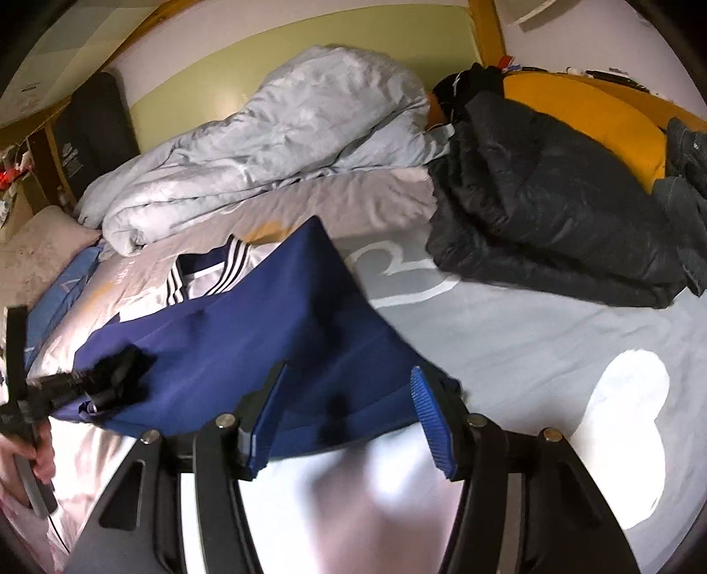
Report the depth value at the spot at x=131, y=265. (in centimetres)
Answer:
57.0 cm
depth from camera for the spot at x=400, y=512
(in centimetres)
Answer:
11.4 cm
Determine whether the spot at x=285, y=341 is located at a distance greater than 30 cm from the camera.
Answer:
No
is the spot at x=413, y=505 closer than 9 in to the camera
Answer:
Yes
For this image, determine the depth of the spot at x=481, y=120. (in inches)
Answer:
7.4 in
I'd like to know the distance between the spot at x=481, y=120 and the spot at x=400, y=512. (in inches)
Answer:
12.1 in
